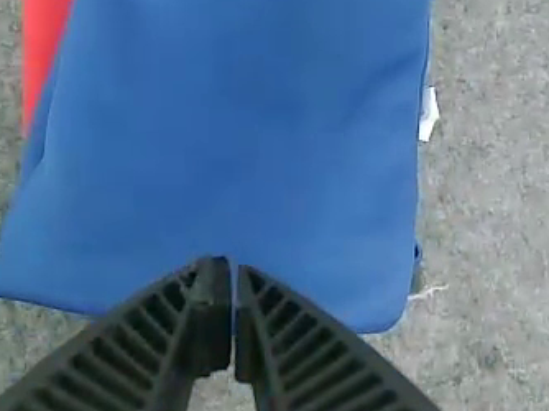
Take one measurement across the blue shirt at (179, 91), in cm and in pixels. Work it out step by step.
Real span ≈ 18.1 cm
Edge pixels: (25, 77), (438, 116)
Span in pixels = √((438 - 25)² + (116 - 77)²) = 415 px
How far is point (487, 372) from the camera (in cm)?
35.8
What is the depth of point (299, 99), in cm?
27.4
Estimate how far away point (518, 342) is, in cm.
36.5
